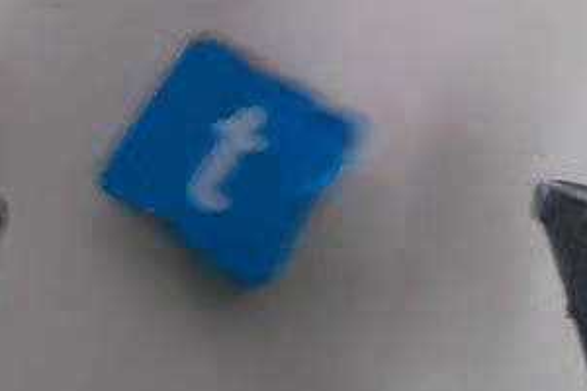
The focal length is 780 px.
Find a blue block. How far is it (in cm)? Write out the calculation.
Position in the image: (231, 153)
Opposite edges: (147, 106), (307, 208)
Apparent span = √((307 - 147)² + (208 - 106)²) = 190 px
Actual span ≈ 3.0 cm
Distance = focal length · actual span / apparent span = 780 · 3.0 / 190 = 12.3 cm
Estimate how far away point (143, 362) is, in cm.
12.0
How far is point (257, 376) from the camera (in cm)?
12.0
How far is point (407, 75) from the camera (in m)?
0.128
